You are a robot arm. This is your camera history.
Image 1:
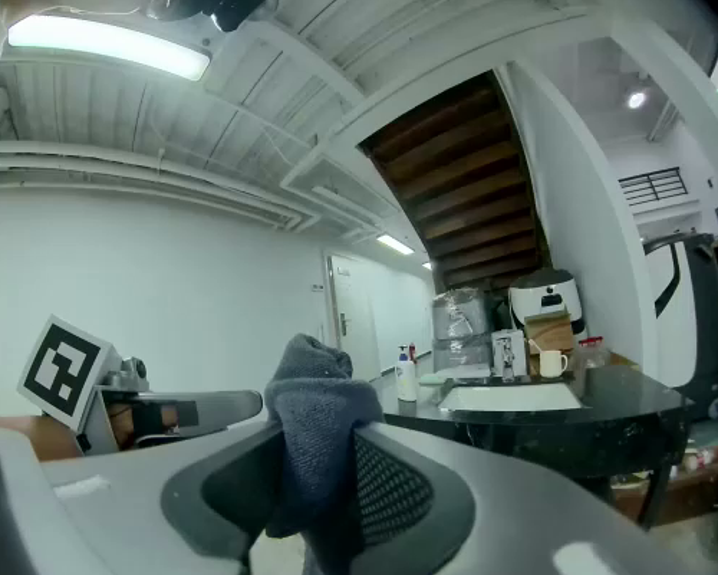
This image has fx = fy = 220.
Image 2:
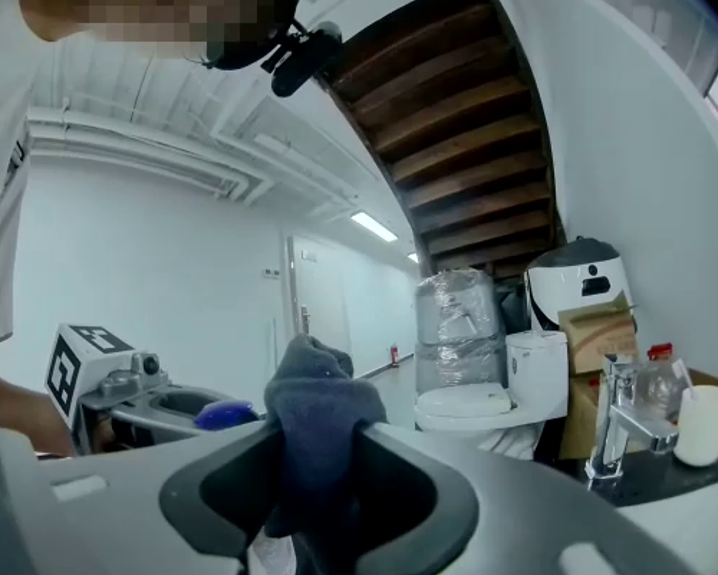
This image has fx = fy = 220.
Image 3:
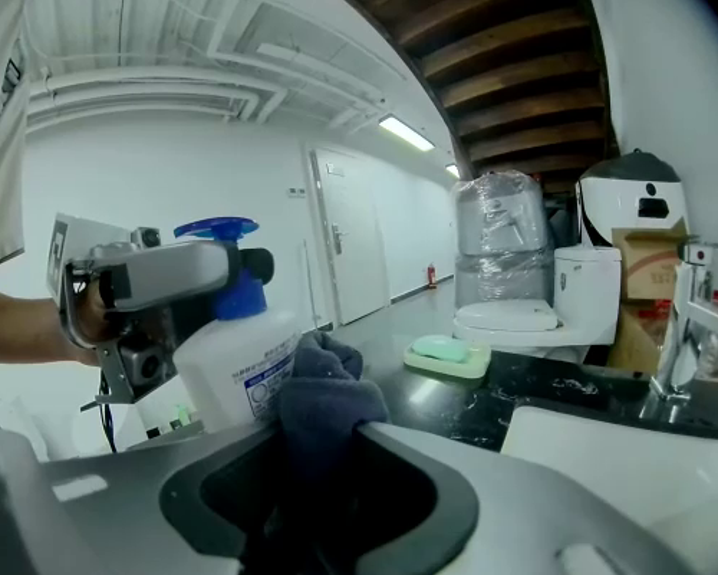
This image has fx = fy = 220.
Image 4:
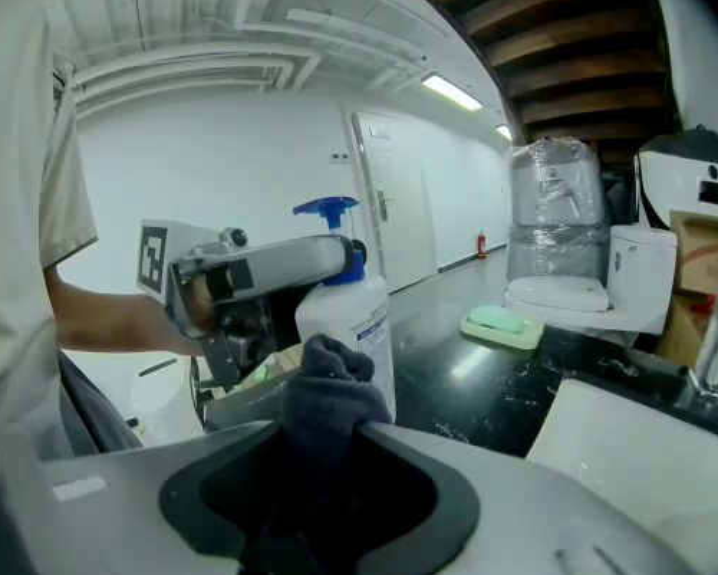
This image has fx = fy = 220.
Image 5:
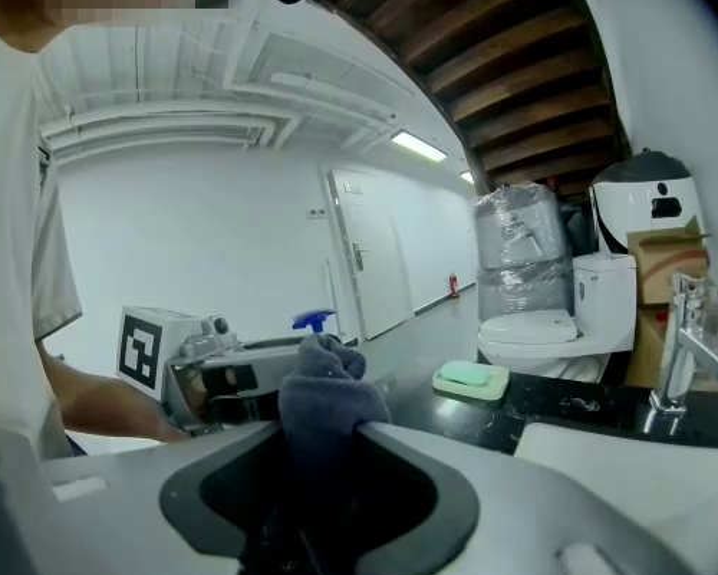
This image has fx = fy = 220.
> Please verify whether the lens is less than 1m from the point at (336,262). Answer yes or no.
No.
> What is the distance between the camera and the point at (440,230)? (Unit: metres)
3.79m.
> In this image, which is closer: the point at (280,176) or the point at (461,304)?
The point at (280,176).
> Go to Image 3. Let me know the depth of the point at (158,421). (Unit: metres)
1.05m.
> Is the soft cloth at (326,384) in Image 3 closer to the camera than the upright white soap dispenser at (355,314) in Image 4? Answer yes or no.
Yes.
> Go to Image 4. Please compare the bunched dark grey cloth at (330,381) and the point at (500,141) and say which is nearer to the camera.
The bunched dark grey cloth at (330,381).
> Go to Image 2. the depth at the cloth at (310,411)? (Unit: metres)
0.09m.
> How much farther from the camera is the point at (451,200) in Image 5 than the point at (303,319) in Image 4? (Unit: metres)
4.18m.
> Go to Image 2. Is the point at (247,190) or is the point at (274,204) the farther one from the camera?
The point at (274,204).
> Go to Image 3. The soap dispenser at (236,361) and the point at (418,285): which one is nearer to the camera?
The soap dispenser at (236,361).
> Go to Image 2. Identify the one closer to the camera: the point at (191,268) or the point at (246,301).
The point at (191,268).
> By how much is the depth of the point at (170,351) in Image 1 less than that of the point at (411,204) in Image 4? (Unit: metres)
1.24m.
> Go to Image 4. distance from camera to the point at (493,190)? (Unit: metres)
3.81m.
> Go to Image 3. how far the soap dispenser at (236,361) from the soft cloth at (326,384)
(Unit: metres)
0.04m.
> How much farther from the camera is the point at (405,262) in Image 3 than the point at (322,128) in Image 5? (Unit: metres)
1.15m.
